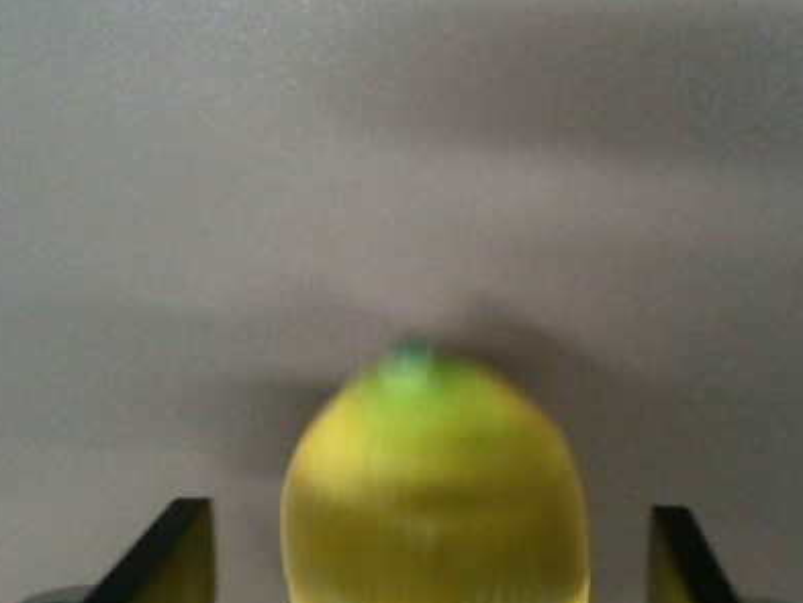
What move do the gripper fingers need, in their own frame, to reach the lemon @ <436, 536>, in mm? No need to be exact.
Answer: 3 right / 17 up / 31 back
